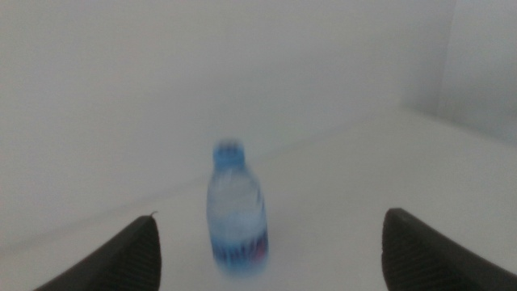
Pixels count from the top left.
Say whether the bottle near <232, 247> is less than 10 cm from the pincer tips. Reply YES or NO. NO.
